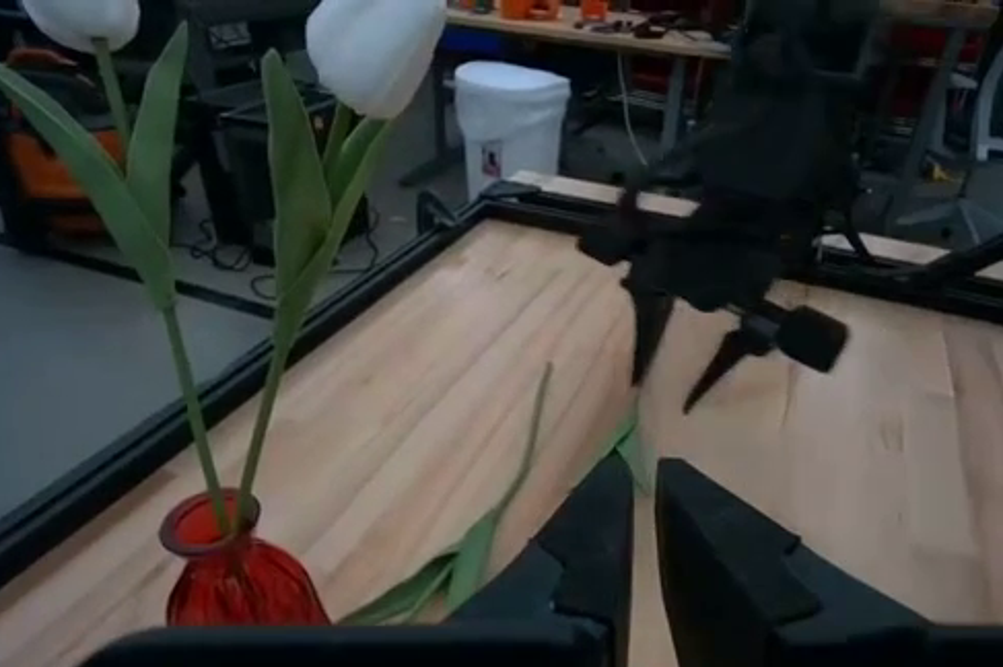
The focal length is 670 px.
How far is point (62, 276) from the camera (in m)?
2.275
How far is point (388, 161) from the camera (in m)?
3.436
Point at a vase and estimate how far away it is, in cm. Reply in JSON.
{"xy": [246, 585], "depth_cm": 28.3}
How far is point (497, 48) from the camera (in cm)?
294.3
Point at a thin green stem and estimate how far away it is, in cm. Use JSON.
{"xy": [99, 42], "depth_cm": 23.9}
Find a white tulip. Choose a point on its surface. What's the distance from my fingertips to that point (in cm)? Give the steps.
Where the fingertips would meet: at (648, 493), depth ≈ 11.0 cm
White tulip: at (369, 38), depth ≈ 18.5 cm
Forward = object depth − fingertip depth = 18.5 − 11.0 = 7.5 cm
Right of the fingertips ≈ -7.1 cm
Down from the fingertips ≈ -11.4 cm
Distance = √(forward² + right² + down²) = √(7.5² + (-7.1)² + (-11.4)²) = 15.4 cm
